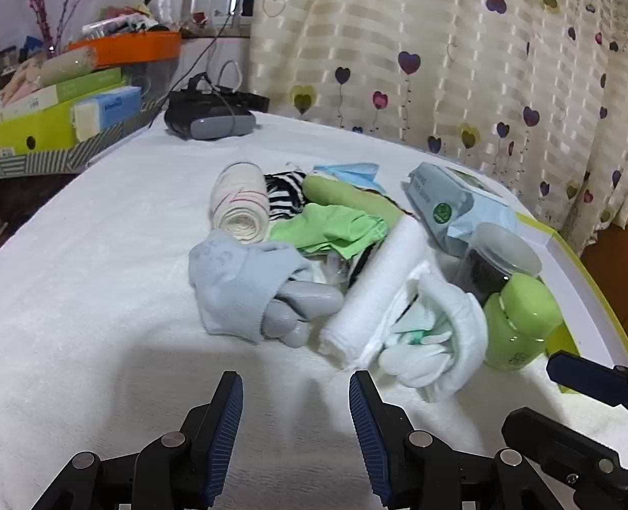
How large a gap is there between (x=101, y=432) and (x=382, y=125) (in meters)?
0.848

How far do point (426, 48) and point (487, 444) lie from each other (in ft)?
2.699

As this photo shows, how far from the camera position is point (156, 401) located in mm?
133

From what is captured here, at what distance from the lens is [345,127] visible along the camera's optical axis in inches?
29.58

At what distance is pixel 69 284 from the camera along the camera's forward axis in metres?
0.178

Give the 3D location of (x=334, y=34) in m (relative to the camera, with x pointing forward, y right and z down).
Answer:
(0.600, 0.056, -0.522)

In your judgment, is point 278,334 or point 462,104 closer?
point 278,334

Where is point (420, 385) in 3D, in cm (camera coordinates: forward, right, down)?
(14.1, 5.5, 6.4)

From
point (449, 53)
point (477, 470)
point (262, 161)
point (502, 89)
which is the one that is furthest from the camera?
point (502, 89)

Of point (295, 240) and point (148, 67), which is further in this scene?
point (148, 67)

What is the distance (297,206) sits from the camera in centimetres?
30.0

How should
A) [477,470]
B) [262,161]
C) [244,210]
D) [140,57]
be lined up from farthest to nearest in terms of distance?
[140,57] > [262,161] > [244,210] > [477,470]

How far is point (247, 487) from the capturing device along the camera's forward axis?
109mm

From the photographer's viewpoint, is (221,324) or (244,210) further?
(244,210)

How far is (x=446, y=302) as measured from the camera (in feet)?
0.528

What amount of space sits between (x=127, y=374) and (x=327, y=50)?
2.443ft

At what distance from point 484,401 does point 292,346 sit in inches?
5.32

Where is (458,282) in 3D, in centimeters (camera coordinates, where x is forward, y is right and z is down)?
(25.5, 12.8, 2.1)

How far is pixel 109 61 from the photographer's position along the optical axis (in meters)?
0.509

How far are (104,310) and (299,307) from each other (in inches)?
5.12

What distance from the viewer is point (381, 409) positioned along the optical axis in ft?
0.288

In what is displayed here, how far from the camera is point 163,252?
0.224 metres

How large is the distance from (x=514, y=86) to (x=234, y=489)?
98.2cm
